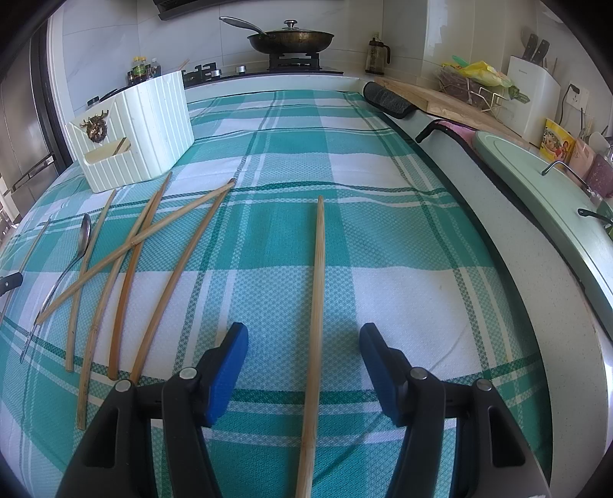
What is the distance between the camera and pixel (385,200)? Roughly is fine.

about 8 inches

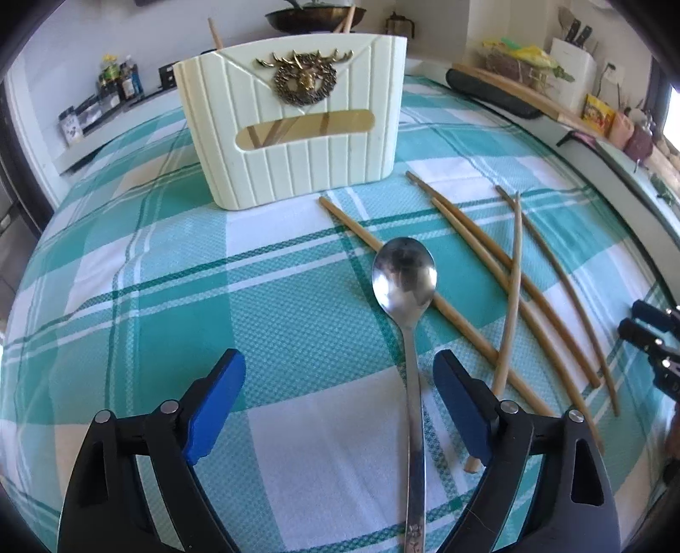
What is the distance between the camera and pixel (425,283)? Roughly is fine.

about 5 inches

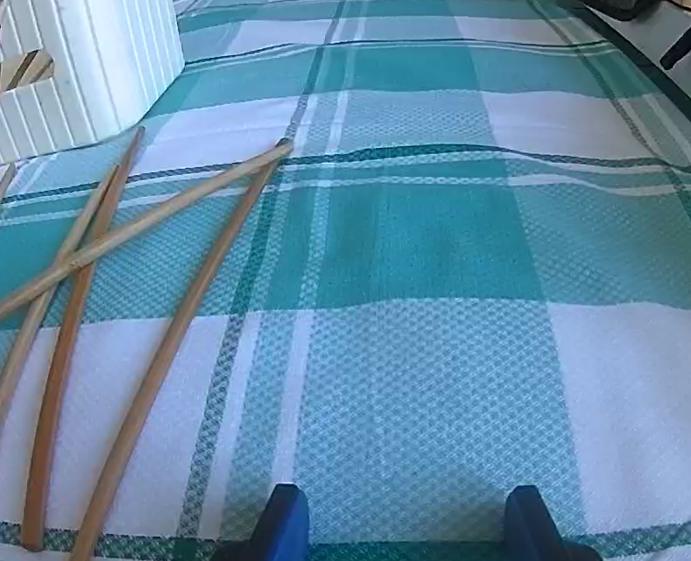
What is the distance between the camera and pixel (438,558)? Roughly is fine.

about 4 inches

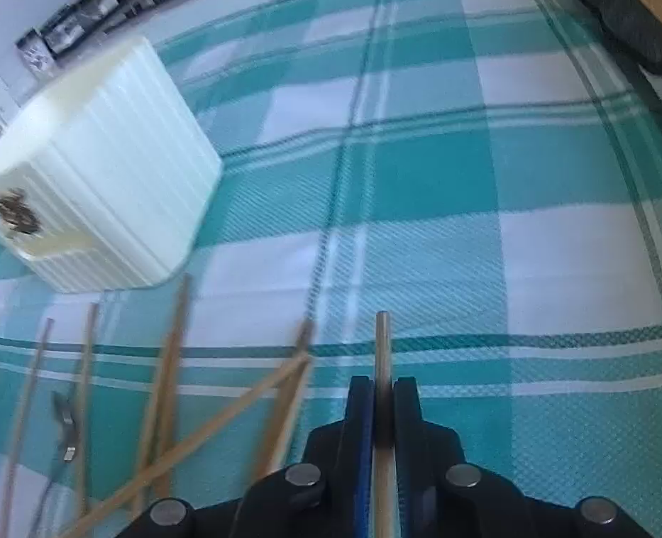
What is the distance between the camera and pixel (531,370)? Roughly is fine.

about 7 inches

